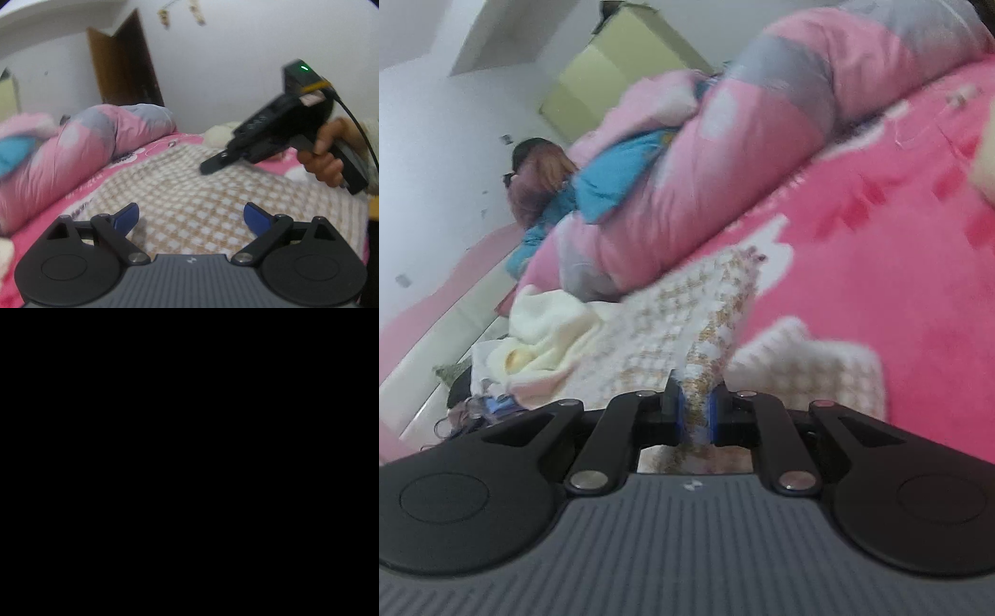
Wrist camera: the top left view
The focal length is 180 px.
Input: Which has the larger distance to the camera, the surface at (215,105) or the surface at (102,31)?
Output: the surface at (102,31)
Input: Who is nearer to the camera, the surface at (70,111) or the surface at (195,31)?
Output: the surface at (195,31)
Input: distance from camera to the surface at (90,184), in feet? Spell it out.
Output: two feet
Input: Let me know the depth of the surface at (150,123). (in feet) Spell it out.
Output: three feet
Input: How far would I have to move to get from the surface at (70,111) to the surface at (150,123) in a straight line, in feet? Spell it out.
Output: six feet
